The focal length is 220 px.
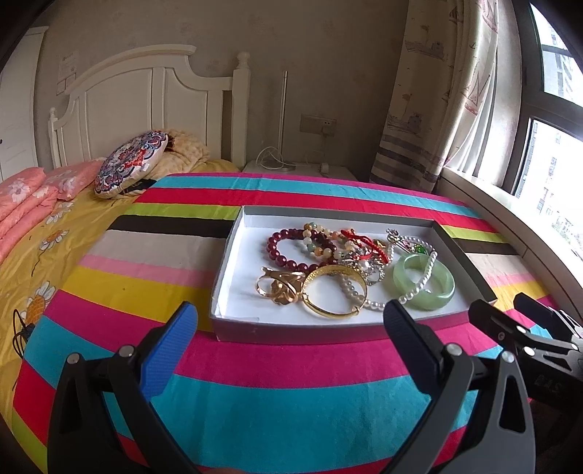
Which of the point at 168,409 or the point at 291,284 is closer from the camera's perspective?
the point at 168,409

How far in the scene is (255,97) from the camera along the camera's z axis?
0.907 metres

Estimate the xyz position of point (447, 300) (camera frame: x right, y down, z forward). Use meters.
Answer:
(0.163, 0.062, 0.186)

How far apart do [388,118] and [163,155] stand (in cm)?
95.1

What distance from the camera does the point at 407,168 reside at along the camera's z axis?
76.9cm

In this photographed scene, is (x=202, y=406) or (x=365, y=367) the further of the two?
(x=365, y=367)

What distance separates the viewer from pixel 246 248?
254mm

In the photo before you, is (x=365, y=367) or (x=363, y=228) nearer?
(x=365, y=367)

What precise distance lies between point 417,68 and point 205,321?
102.8 cm

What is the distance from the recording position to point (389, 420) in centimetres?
11.0

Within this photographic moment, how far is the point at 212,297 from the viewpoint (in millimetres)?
155

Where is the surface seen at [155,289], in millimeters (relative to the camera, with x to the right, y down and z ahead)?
(-135, 49, 192)

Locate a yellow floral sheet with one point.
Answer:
(54,233)

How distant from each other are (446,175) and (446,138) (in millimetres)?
140

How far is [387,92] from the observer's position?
88.7cm

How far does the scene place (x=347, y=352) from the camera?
160 millimetres

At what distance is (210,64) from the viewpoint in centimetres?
78.8

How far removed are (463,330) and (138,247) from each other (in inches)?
15.53
